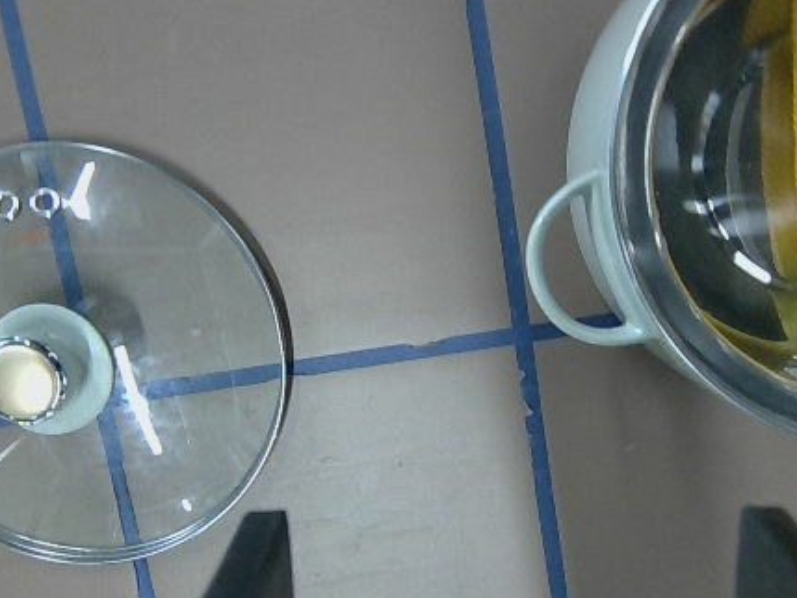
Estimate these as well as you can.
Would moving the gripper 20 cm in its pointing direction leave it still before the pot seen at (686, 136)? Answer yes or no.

yes

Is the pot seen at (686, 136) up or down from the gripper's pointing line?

up

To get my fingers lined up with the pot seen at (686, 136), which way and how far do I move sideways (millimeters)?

right by 95 mm

